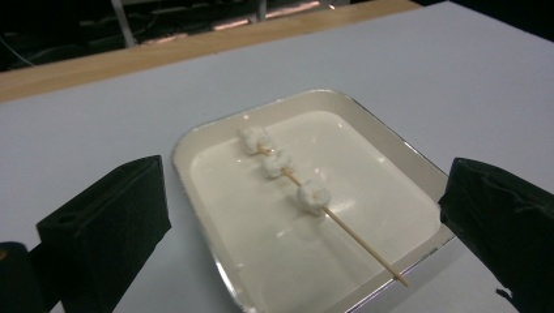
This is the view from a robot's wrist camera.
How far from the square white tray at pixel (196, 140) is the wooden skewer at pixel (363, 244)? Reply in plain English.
Straight-line distance, the wooden skewer at pixel (363, 244) to the square white tray at pixel (196, 140): 132 millimetres.
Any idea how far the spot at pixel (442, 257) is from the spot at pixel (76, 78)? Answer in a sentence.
The spot at pixel (442, 257) and the spot at pixel (76, 78) are 376 millimetres apart.
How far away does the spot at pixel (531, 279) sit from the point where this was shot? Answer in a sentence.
Relative to the camera, the spot at pixel (531, 279) sits at a depth of 58 millimetres.
